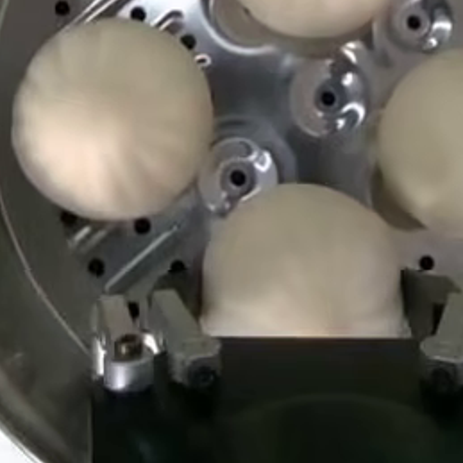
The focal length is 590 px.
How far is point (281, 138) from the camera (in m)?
0.252
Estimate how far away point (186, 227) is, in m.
0.246
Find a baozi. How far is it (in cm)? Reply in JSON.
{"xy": [301, 260], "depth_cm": 22.4}
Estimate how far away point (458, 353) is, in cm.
15.2
